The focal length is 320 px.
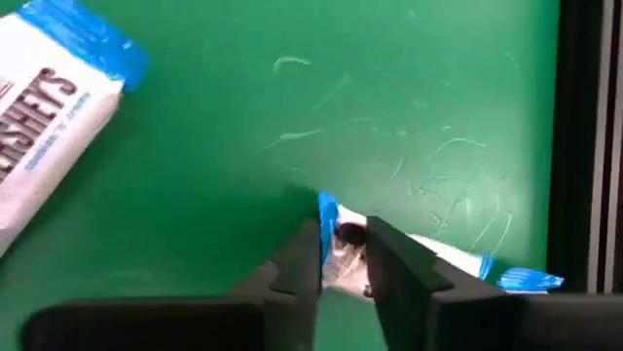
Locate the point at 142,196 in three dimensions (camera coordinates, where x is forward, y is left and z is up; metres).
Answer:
(0.094, 0.053, -0.006)

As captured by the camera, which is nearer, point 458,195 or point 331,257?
point 331,257

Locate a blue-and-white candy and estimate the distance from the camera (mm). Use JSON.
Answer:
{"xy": [342, 243], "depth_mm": 107}

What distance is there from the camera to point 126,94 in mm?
90

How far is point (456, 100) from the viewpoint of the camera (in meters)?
0.132

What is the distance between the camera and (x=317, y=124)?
0.367 feet

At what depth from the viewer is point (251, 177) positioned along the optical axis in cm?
10.5

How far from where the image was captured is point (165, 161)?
0.096m

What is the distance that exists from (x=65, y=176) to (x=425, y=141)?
4.81 inches

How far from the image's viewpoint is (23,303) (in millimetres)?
86

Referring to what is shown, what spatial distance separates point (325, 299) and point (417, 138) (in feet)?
0.236

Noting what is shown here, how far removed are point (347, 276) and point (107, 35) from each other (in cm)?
10.1

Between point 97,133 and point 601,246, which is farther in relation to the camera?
point 601,246

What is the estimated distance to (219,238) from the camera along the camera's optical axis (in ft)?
0.337

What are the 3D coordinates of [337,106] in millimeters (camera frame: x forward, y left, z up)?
(114, -7, 25)

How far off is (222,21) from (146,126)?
0.130ft

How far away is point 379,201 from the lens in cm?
12.2

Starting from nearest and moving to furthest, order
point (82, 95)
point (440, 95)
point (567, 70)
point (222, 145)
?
point (82, 95) → point (222, 145) → point (440, 95) → point (567, 70)
